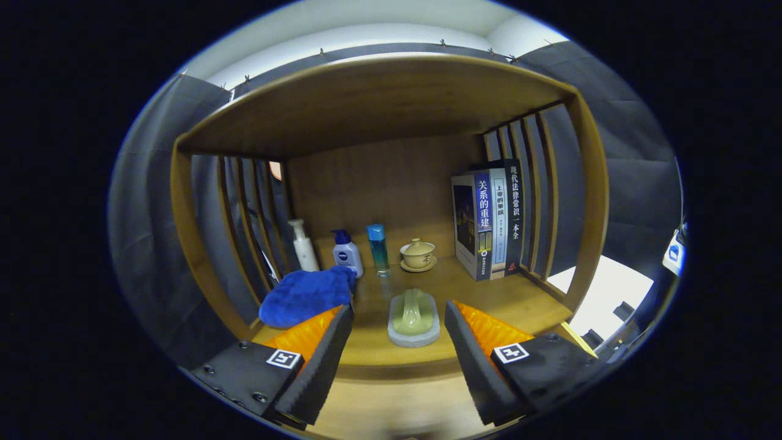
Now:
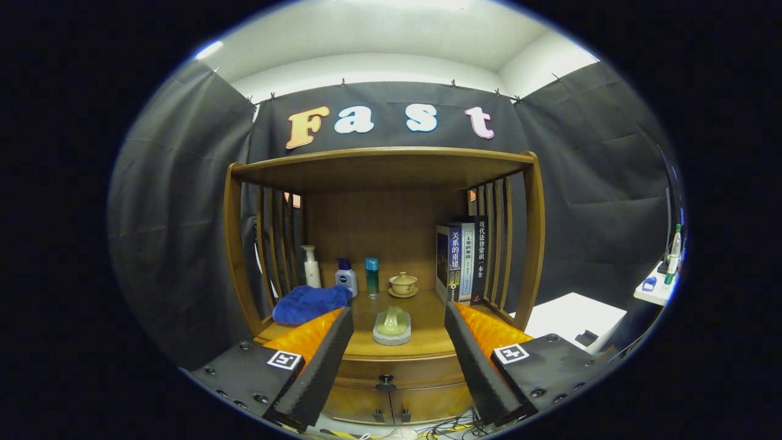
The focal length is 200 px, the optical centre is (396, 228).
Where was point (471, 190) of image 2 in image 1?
[490, 134]
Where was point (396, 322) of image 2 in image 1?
[418, 314]
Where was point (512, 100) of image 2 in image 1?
[507, 59]
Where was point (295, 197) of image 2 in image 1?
[273, 164]
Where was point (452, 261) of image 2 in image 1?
[481, 219]
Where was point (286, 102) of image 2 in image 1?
[262, 81]
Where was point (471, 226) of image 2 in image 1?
[501, 172]
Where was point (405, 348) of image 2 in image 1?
[434, 349]
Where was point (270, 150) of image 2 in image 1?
hidden
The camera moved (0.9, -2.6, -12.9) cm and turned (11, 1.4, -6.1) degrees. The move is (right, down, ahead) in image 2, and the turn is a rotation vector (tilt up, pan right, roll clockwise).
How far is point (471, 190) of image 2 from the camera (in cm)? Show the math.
Same point in image 1: (490, 134)
Lens distortion: too large to triangulate
Depth by eye ≈ 59.9 cm
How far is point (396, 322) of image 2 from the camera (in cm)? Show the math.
Same point in image 1: (418, 314)
Lens distortion: too large to triangulate
Depth by eye ≈ 35.0 cm
